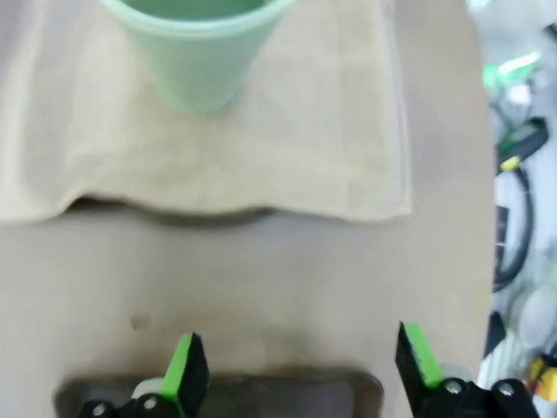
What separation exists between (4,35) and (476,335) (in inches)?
22.61

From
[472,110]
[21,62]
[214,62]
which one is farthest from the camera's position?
[472,110]

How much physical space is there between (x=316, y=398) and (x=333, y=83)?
0.918ft

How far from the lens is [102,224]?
10.00 inches

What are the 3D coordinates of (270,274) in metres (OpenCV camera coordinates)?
(-0.007, 0.053, 0.284)

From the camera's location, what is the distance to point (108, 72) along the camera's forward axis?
0.246 m

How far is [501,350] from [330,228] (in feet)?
1.610

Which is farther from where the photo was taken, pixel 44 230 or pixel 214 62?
pixel 44 230

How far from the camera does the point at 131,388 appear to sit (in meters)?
0.248

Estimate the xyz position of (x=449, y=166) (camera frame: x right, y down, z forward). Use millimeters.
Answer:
(169, -43, 323)

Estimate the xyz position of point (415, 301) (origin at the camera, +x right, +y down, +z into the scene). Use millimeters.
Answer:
(132, 88, 315)

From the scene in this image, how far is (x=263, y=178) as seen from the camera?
10.53 inches

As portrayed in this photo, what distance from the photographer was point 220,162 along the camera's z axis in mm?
265

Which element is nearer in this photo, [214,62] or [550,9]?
[214,62]

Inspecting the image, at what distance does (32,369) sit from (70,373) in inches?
1.57

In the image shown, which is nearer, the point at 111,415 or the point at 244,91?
the point at 111,415

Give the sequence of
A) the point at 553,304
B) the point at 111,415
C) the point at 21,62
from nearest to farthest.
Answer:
the point at 111,415 → the point at 21,62 → the point at 553,304

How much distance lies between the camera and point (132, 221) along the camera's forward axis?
0.260 metres

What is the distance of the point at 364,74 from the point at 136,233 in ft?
0.745

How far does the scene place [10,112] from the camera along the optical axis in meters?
0.233

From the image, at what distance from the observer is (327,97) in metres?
0.283

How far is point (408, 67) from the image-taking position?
1.034 feet

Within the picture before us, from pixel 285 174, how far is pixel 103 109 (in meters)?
0.152
